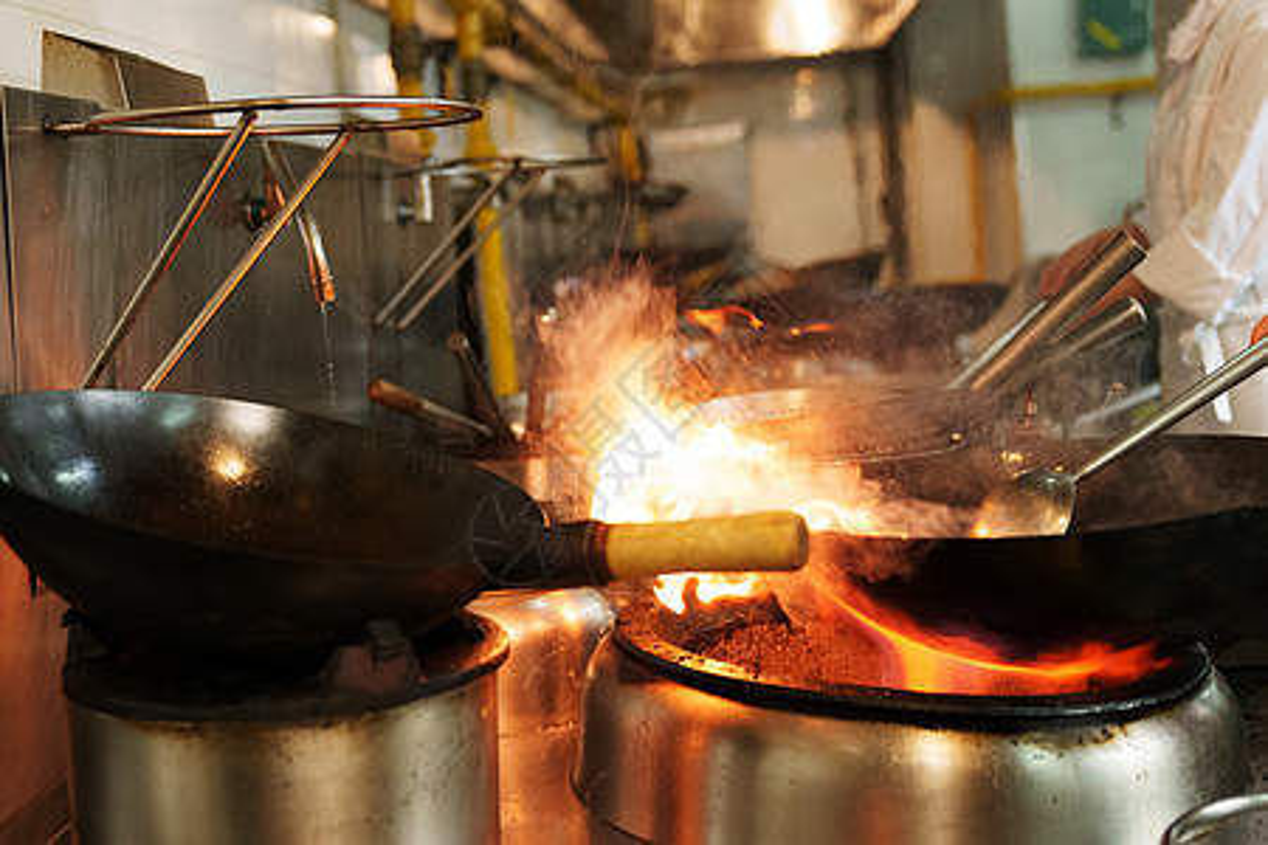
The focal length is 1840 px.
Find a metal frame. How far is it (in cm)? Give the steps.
Location: (483, 201)
Endpoints: (378, 325), (528, 159)
Size in pixels = sqrt((528 - 378)^2 + (325 - 159)^2) = 224 px
Actual size: about 28.1 cm
Distance from the camera = focal length * actual size / size in pixels = 1840 * 28.1 / 224 = 230.8 cm
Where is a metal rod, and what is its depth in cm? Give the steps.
Location: (170, 246)
Endpoints: (85, 387), (252, 114)
Size in pixels = sqrt((252 - 85)^2 + (387 - 114)^2) = 320 px
Actual size: about 23.1 cm
Distance from the camera = focal length * actual size / size in pixels = 1840 * 23.1 / 320 = 132.8 cm
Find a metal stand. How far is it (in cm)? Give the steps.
Location: (224, 164)
Endpoints: (83, 384), (460, 102)
Size in pixels = sqrt((460 - 83)^2 + (384 - 102)^2) = 471 px
Actual size: about 36.4 cm
Distance from the camera = focal length * actual size / size in pixels = 1840 * 36.4 / 471 = 142.2 cm
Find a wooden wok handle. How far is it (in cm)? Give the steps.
Location: (705, 545)
Endpoints: (598, 550), (807, 539)
Size in pixels = sqrt((807 - 598)^2 + (550 - 539)^2) = 209 px
Actual size: about 11.9 cm
Distance from the camera = focal length * actual size / size in pixels = 1840 * 11.9 / 209 = 104.8 cm
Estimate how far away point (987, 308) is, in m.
2.817
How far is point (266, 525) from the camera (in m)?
1.174
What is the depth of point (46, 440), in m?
1.109
